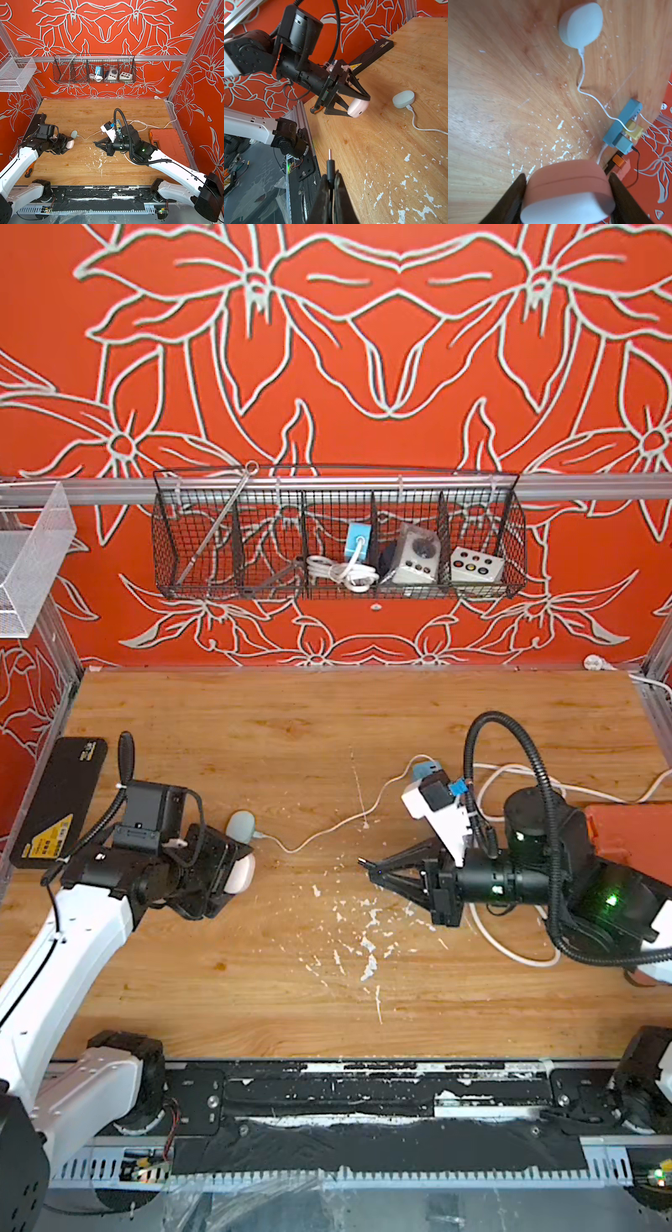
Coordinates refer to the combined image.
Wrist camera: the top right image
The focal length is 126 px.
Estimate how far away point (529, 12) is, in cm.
13.3
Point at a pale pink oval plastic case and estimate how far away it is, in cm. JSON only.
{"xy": [567, 191], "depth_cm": 6.5}
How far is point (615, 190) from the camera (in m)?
0.08
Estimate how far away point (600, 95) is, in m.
0.29
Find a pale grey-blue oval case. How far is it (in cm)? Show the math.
Location: (580, 25)
Opposite edges: (567, 11), (597, 38)
Span in the image = √((597 - 567)² + (38 - 11)²) = 40 px
Physical span ≈ 5.0 cm
Depth = focal length × physical span / span in the image = 126 × 5.0 / 40 = 15.8 cm
